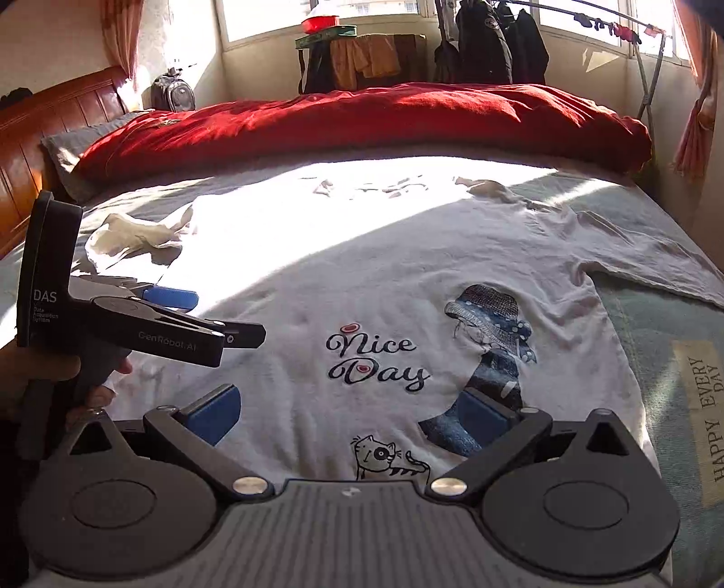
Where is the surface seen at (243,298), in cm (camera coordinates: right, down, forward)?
(-9.9, -1.1, 30.3)

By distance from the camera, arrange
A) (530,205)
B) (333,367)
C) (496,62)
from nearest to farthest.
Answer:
(333,367)
(530,205)
(496,62)

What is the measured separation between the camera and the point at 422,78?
62.12 inches

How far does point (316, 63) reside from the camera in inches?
60.01

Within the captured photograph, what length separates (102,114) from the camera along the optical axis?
1.09 meters

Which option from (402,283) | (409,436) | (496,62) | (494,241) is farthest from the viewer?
(496,62)

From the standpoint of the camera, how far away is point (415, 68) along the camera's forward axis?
4.909 ft

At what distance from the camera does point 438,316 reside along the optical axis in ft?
0.84

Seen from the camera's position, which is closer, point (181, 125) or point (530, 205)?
point (530, 205)

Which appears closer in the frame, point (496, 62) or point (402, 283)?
point (402, 283)

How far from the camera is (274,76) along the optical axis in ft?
6.79

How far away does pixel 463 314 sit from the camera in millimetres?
252

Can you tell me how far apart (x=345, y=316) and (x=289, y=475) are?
13.2cm

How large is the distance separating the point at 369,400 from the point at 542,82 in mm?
2133

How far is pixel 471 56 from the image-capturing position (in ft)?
3.81

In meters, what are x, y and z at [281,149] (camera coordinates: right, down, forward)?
(-0.162, -0.380, 0.721)

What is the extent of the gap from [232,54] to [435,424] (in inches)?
116.29

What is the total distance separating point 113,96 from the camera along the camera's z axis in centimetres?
112.1

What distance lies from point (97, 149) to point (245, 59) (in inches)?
68.87

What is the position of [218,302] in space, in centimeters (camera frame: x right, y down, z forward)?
(-12.5, -0.7, 30.4)

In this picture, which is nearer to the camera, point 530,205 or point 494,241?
point 494,241

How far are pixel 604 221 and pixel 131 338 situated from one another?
528 millimetres

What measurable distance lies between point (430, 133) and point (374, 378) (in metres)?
0.61
